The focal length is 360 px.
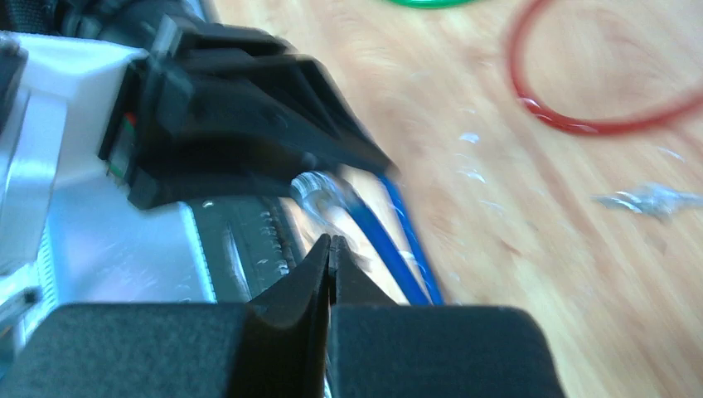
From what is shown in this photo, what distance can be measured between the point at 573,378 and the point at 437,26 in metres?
0.36

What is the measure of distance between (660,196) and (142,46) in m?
0.38

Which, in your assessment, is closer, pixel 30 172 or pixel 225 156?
pixel 30 172

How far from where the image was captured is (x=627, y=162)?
30.4 centimetres

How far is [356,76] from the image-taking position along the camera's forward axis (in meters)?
0.42

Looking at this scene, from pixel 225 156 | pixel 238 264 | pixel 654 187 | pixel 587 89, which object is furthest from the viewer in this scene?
pixel 238 264

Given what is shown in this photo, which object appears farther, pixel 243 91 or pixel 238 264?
pixel 238 264

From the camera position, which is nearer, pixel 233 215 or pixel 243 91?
pixel 243 91

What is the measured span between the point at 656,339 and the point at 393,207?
9.61 inches

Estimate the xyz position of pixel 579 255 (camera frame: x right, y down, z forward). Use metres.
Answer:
(0.203, 0.051, 0.309)

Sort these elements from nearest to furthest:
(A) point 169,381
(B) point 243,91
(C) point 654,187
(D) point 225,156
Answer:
(A) point 169,381 → (B) point 243,91 → (D) point 225,156 → (C) point 654,187

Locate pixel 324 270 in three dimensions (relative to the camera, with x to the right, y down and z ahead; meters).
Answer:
(-0.007, 0.021, 0.103)

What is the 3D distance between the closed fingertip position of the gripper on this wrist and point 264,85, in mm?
74

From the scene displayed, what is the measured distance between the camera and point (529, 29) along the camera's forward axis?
350 millimetres

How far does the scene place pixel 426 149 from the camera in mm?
376

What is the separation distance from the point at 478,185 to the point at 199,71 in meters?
0.30

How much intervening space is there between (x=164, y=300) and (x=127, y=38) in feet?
1.45

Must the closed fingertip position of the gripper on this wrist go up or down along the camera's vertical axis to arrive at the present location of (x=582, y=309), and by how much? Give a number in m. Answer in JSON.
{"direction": "down", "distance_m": 0.077}

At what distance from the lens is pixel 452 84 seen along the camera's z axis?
375mm

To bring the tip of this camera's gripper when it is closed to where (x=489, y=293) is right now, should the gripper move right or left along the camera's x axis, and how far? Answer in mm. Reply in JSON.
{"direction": "right", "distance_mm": 139}

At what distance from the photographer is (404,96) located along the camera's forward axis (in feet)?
1.29

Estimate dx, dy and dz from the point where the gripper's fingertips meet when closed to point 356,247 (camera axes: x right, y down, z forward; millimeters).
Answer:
(15, 35, 239)

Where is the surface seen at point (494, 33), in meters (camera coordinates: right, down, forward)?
(0.150, -0.168, 0.363)

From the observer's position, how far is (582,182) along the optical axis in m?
0.32

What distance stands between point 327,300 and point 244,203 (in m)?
0.39

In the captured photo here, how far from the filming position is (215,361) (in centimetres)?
3.1

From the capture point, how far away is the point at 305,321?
0.07 metres
